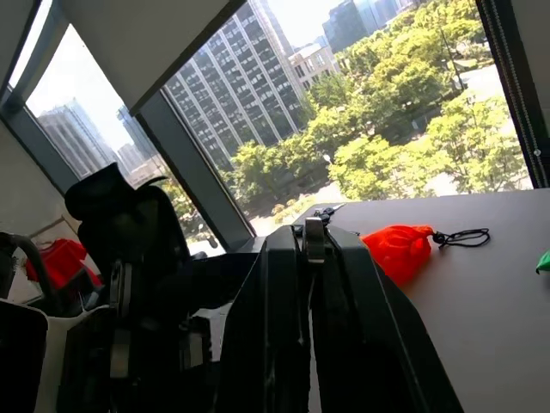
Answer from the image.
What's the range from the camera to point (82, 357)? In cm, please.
In this image, the depth of point (82, 357) is roughly 14.3 centimeters.

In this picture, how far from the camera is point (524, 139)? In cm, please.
Point (524, 139) has a depth from the camera of 66.2 centimeters.

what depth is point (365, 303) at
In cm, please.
The estimated depth of point (365, 303) from the camera is 6.5 centimeters.

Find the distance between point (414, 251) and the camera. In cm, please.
Relative to the camera, point (414, 251) sits at a depth of 49.7 centimeters.

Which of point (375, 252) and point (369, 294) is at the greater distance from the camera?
Comparing point (375, 252) with point (369, 294), the object at greater depth is point (375, 252).

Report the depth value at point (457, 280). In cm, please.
The distance between the lens and point (457, 280) is 44.6 centimeters.

